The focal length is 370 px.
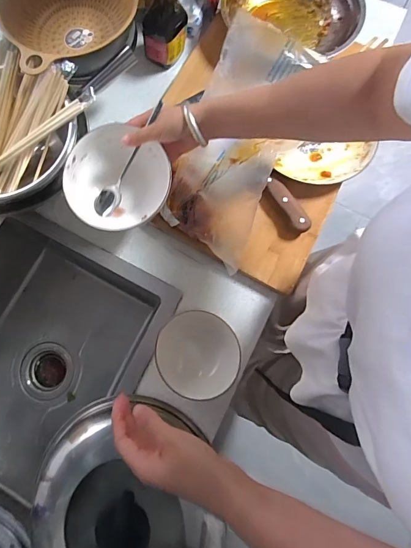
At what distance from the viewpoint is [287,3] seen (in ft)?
2.144

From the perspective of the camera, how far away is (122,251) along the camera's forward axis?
583 mm

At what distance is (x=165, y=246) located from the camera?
1.968 feet

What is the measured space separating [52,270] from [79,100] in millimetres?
391

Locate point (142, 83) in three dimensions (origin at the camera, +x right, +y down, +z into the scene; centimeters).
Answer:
(-12.1, -36.3, 62.9)

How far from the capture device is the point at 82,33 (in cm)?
57.4

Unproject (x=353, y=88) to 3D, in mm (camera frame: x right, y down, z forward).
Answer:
(141, -190, 371)

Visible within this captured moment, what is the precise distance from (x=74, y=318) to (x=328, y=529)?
0.596m

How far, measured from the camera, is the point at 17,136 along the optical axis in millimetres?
500

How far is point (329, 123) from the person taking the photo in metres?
0.404

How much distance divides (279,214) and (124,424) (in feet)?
1.219

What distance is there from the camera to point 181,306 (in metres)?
0.582

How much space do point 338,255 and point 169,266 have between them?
244 mm

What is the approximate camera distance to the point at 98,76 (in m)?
0.514

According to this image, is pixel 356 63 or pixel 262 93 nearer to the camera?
pixel 356 63

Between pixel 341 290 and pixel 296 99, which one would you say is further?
pixel 341 290

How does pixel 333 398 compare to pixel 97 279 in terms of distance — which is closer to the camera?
pixel 333 398

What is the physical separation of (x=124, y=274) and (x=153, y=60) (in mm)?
400

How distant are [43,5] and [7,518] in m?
0.820

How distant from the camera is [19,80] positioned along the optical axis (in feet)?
1.613

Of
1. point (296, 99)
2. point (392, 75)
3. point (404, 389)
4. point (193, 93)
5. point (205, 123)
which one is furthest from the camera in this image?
point (193, 93)

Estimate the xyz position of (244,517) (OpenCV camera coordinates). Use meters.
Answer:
(0.023, 0.187, 0.332)

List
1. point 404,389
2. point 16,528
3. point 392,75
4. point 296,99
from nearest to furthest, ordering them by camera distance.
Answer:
1. point 404,389
2. point 392,75
3. point 296,99
4. point 16,528
